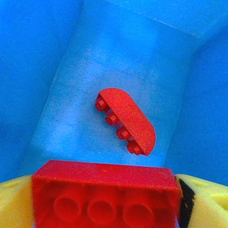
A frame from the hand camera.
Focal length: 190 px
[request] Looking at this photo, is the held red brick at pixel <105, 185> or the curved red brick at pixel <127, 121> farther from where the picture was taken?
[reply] curved red brick
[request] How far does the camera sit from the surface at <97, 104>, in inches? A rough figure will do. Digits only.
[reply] 6
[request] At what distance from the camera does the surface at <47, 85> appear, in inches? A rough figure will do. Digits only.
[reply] 6
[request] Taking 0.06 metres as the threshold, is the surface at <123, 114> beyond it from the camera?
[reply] Yes
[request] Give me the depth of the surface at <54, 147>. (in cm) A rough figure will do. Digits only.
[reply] 16
